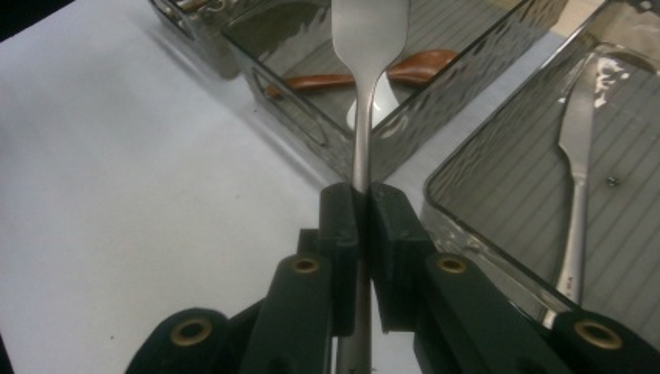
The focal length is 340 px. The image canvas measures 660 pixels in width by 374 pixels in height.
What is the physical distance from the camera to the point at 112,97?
1.138ft

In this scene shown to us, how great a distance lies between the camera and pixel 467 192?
9.76 inches

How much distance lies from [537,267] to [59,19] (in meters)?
0.575

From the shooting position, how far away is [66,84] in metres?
0.364

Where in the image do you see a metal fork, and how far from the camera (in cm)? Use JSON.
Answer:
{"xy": [366, 70], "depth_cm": 9.0}

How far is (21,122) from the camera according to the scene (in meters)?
0.348

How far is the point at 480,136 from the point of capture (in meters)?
0.192

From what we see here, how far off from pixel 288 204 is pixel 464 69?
0.522 feet

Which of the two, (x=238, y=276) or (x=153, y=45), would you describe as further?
(x=153, y=45)

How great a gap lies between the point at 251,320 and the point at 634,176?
0.959 ft

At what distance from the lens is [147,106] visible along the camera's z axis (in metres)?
0.335

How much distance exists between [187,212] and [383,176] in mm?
160

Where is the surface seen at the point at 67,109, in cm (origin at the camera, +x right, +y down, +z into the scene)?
(-27.0, -8.0, 34.7)

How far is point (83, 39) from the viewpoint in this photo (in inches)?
15.59

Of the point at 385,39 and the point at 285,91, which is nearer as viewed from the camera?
the point at 385,39

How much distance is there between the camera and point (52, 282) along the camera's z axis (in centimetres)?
26.2

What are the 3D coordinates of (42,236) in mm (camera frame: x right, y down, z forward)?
(-241, 41, 283)

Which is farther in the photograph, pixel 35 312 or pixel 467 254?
pixel 35 312
